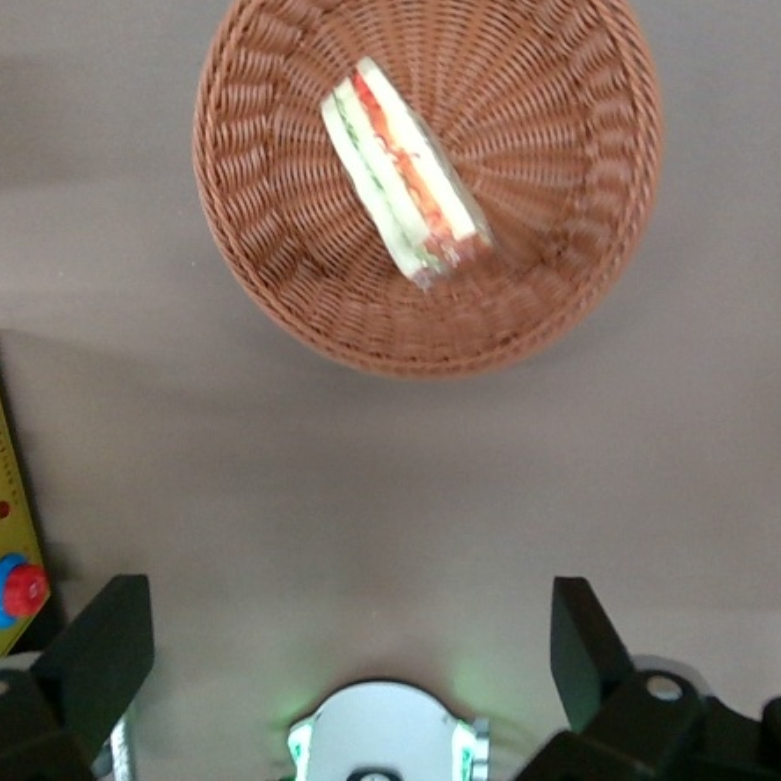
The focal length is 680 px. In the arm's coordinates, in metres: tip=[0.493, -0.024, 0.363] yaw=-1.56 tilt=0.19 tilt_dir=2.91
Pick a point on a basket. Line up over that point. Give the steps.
Basket: at (505, 37)
Going straight down, the gripper lands at: (411, 267)
Gap right in the image: about 0.062 m
Gap up in the image: about 0.153 m
Image right, in the arm's axes = (cos(yaw), sin(yaw)) = (cos(-1.56), sin(-1.56)) = (0.011, -1.000)
Image up, in the arm's axes = (-sin(yaw), cos(yaw)) = (1.000, 0.011)
Move = gap right * image right + gap up * image up = 0.062 * (0.011, -1.000) + 0.153 * (1.000, 0.011) = (0.154, -0.060) m
New position = tip + move = (0.493, -0.024) + (0.154, -0.060) = (0.647, -0.084) m
Distance to move = sqrt(0.154^2 + (-0.060)^2) = 0.165 m
Lined up before the move (within 0.02 m)? 0.165 >= 0.02, so no
